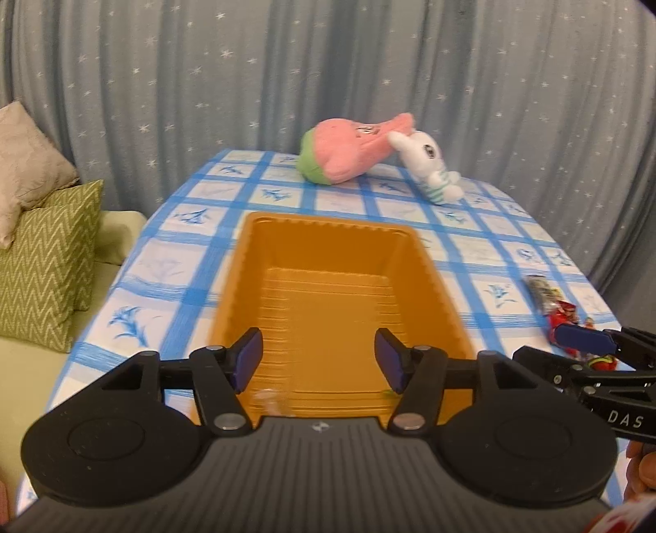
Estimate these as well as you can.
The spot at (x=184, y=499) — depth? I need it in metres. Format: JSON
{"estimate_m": 0.036}

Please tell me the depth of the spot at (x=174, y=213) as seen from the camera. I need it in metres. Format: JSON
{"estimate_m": 0.463}

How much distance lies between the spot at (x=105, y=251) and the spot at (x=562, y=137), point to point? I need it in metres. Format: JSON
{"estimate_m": 1.606}

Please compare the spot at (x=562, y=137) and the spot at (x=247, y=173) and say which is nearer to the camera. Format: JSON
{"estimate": "spot at (x=247, y=173)"}

